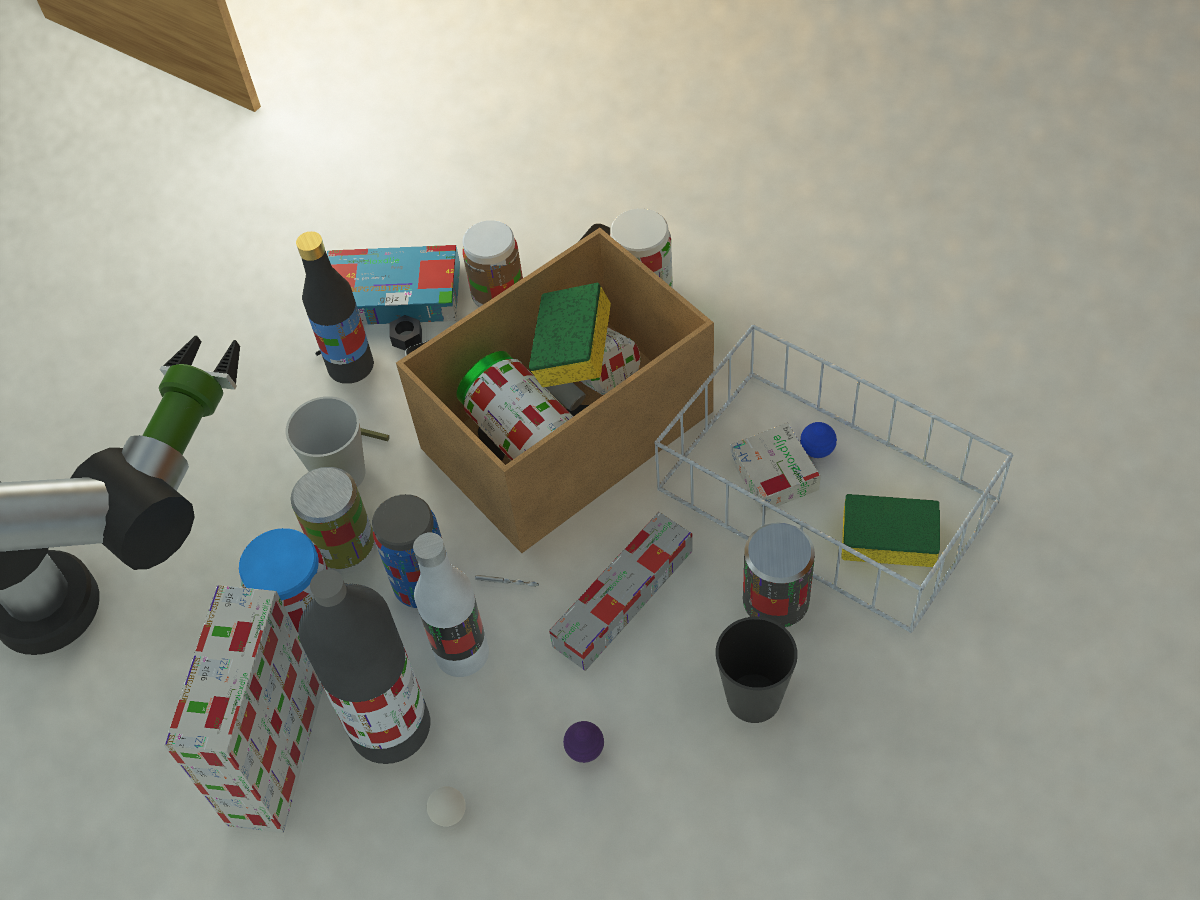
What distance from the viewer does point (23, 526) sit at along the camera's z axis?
4.732 ft

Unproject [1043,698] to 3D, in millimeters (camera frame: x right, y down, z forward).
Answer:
(469, 263, 1523)

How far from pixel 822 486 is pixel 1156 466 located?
387 mm

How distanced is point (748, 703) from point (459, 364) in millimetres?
526

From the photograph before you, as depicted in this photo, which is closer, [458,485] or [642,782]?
[642,782]

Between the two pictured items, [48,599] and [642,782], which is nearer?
[642,782]

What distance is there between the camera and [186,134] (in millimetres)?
2106

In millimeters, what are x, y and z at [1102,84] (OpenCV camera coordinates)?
(712, -518, 2042)

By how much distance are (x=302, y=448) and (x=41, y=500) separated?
0.330m

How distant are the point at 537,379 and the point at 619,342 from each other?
4.26 inches

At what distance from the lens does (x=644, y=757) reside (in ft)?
4.966

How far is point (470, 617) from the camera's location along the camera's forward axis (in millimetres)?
1496

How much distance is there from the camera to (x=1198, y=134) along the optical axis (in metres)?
1.975

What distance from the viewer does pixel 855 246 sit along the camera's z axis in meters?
1.899

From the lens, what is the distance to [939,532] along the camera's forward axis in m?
1.605

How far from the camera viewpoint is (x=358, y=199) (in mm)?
2007

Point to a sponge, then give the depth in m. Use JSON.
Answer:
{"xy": [570, 335], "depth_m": 1.630}

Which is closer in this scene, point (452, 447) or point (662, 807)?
point (662, 807)
